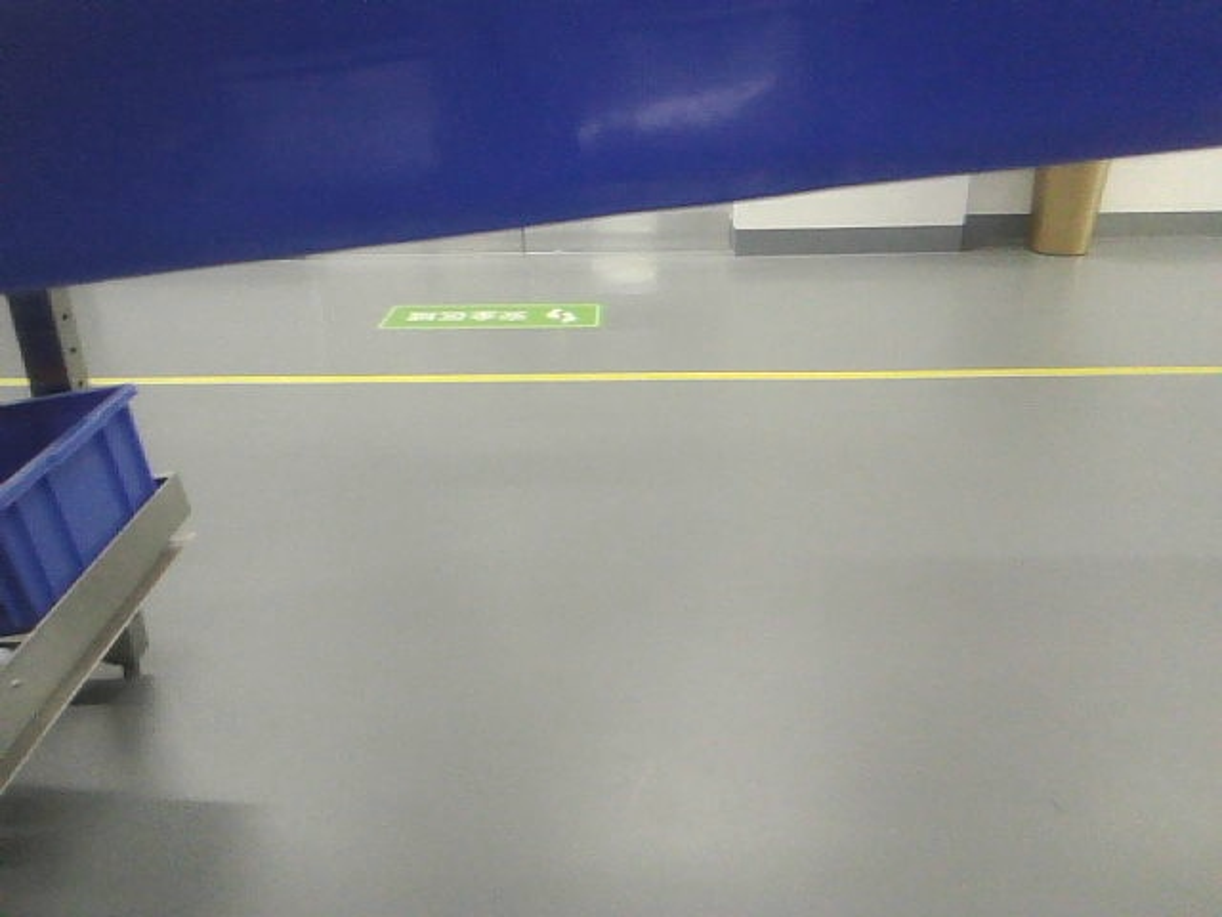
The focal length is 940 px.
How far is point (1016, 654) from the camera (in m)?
1.527
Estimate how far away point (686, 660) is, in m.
1.552
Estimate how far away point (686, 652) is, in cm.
156.8
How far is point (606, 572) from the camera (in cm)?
182.4
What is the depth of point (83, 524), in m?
1.114
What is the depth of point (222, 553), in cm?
185.9
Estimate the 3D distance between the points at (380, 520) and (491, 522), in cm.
24.2
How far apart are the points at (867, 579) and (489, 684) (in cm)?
73.7
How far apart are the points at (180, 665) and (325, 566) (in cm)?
34.0
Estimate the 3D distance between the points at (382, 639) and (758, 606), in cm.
66.0
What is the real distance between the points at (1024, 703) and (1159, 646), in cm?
27.4
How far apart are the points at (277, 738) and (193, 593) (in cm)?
48.7
